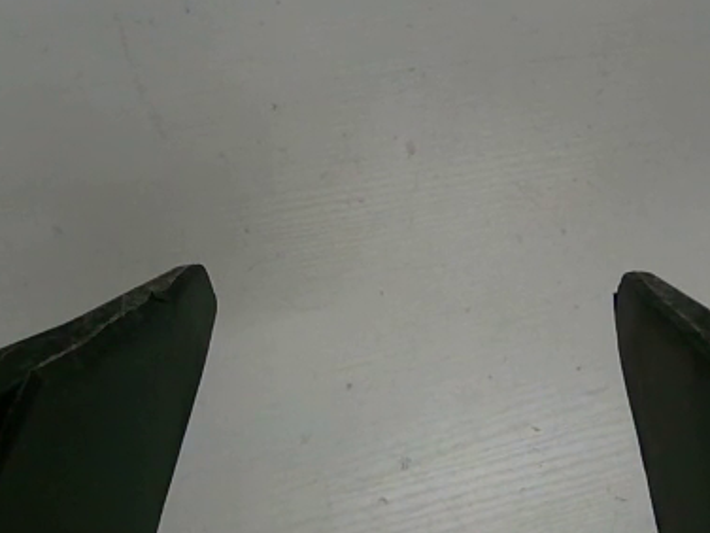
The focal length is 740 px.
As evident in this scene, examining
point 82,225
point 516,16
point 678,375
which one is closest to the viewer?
point 678,375

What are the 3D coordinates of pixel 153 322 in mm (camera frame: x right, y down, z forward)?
(-33, 9, 128)

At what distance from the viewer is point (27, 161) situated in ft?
1.139

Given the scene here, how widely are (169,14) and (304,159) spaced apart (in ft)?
0.313

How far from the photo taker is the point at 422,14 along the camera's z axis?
0.371m

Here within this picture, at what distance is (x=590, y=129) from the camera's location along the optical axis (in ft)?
1.238

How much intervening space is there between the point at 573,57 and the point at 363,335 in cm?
18.3

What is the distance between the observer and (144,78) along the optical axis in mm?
355

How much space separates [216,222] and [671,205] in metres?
0.235

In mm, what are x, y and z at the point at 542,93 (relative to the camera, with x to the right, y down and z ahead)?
(98, -91, 376)

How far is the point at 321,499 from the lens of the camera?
0.352 meters

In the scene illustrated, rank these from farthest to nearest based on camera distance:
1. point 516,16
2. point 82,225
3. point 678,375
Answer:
1. point 516,16
2. point 82,225
3. point 678,375

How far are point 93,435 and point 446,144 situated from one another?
28.5 cm

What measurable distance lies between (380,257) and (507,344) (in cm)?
7.6

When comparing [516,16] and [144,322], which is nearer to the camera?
[144,322]

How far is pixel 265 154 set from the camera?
0.359m

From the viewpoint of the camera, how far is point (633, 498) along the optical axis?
368mm

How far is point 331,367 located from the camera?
0.356 m

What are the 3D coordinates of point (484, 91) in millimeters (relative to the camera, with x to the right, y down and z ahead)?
(67, -90, 372)

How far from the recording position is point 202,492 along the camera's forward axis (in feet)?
1.139

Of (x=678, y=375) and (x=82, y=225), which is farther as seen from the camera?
(x=82, y=225)

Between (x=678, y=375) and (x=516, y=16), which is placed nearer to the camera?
(x=678, y=375)

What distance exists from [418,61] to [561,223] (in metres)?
0.111
